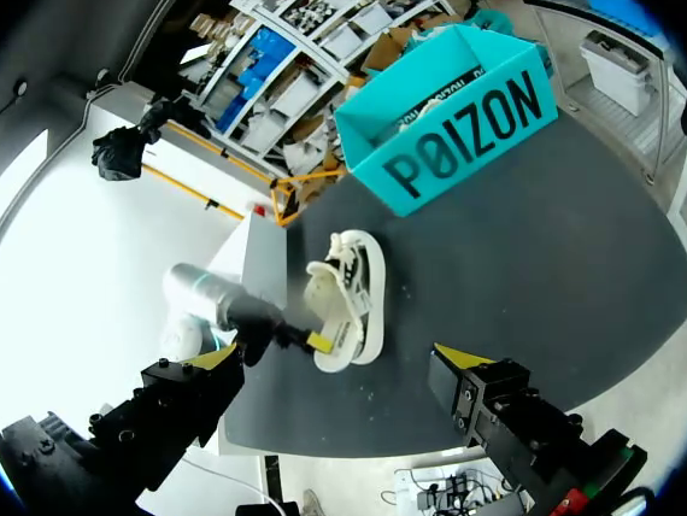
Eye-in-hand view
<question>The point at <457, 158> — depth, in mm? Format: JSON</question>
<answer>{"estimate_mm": 375}</answer>
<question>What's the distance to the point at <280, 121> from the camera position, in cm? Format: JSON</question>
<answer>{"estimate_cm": 210.8}</answer>
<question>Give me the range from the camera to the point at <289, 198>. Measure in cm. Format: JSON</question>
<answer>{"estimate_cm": 255.3}</answer>
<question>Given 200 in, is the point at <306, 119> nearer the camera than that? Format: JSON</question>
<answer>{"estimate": true}</answer>
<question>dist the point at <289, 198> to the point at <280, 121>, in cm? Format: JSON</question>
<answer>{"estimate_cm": 80.9}</answer>
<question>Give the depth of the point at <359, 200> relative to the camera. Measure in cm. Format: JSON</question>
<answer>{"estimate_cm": 61.2}</answer>
